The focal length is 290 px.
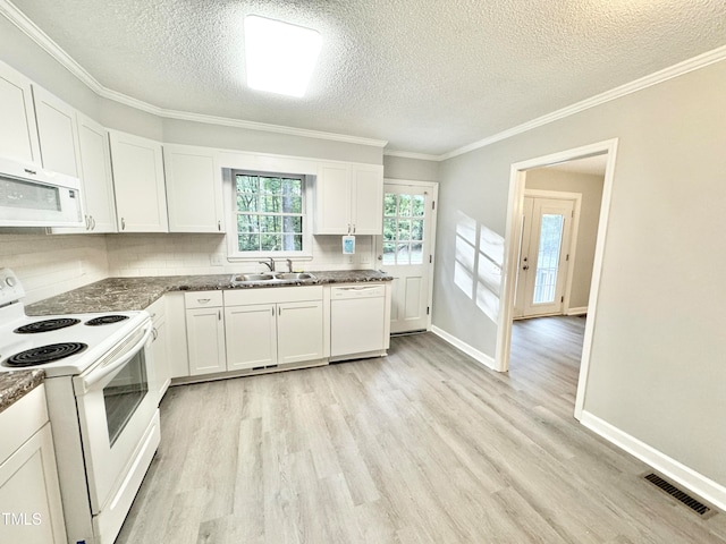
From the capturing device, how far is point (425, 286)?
13.9ft

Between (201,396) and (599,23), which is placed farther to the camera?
(201,396)

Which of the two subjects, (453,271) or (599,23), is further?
(453,271)

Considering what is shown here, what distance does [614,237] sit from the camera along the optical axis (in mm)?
2086

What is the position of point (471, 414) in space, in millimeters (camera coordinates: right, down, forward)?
(884, 1162, 2383)

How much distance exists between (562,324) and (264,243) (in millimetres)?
4686

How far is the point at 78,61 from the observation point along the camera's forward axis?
6.36 ft

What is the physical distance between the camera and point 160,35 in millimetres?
1631

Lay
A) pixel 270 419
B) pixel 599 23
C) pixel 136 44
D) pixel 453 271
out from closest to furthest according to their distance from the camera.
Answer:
pixel 599 23 → pixel 136 44 → pixel 270 419 → pixel 453 271

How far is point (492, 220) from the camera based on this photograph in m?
3.13

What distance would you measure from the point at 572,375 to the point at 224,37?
13.2ft

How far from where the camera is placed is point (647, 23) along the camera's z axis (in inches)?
55.2

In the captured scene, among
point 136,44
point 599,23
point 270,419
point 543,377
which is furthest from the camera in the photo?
point 543,377

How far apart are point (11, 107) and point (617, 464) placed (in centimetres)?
397

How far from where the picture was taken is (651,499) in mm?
1642

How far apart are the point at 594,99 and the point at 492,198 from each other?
114 centimetres

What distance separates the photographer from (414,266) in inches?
162

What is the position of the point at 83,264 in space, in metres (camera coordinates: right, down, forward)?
(-2.31, -0.06, 2.41)

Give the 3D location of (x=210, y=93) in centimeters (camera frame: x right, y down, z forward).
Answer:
(-121, -142, 232)

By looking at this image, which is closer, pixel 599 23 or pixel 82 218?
pixel 599 23

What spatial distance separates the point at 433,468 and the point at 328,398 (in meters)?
1.06

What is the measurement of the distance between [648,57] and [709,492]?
2492mm

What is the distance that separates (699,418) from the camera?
170 centimetres
